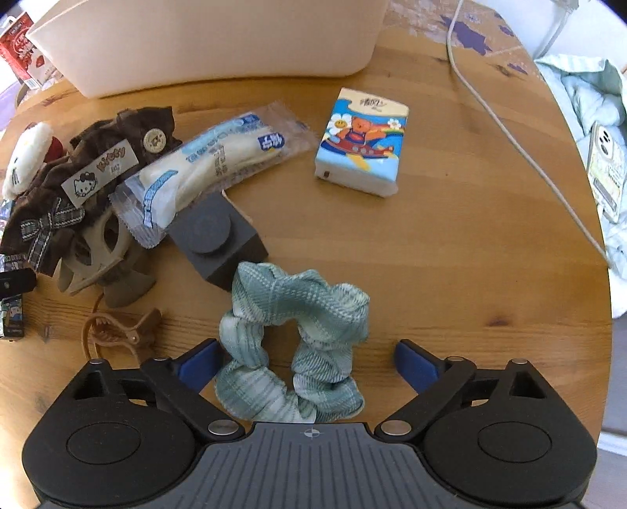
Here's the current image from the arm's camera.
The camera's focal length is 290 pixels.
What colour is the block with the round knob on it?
The block is dark grey.
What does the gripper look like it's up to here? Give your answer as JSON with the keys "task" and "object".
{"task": "picking up an item from a cluttered table", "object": "scrunchie"}
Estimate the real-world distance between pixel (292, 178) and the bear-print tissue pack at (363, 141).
5.0 centimeters.
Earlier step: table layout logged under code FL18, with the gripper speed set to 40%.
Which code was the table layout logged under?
Code FL18
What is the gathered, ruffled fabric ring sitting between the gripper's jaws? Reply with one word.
Scrunchie
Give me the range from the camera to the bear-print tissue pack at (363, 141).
15.9 centimeters.
